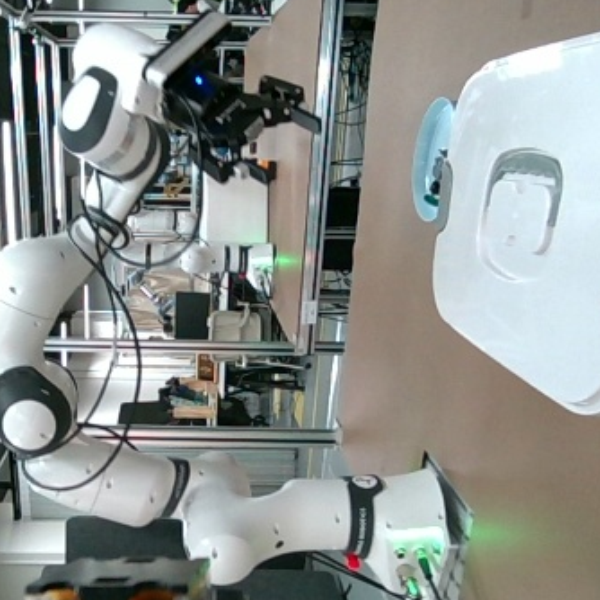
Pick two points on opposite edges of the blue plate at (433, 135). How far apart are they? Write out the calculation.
Real span ≈ 18.3 cm
Edge pixels: (420, 216), (439, 98)
Span in pixels = √((439 − 420)² + (216 − 98)²) = 120 px
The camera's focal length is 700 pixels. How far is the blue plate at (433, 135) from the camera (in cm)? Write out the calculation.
Distance = focal length × real span ÷ span in pixels = 700 × 18.3 ÷ 120 = 106.8 cm
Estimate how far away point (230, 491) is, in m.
1.07
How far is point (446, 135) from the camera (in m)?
1.05
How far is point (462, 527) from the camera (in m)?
0.99
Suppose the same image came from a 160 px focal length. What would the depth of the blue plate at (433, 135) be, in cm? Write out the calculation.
Distance = focal length × real span ÷ span in pixels = 160 × 18.3 ÷ 120 = 24.4 cm
